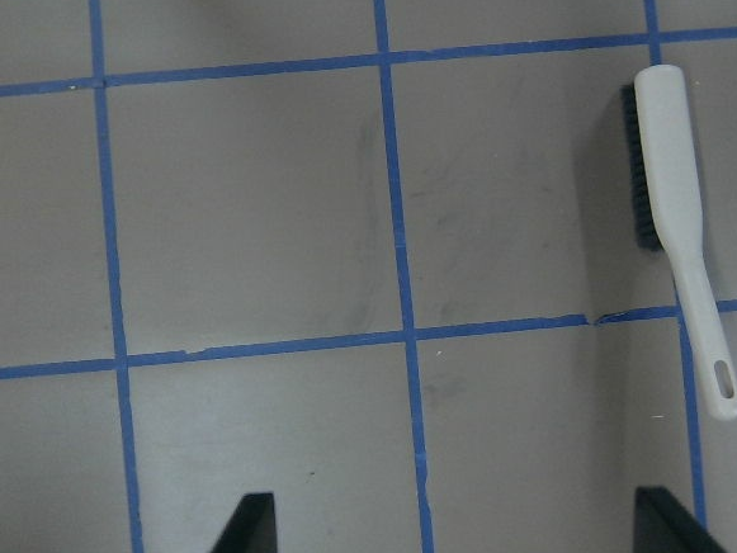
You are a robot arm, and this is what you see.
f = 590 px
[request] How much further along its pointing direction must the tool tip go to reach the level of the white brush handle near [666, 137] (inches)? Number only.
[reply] 12.6
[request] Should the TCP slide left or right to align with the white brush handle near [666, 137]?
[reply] right
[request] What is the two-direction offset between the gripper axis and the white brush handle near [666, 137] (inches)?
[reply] 7.6 to the right / 5.9 up
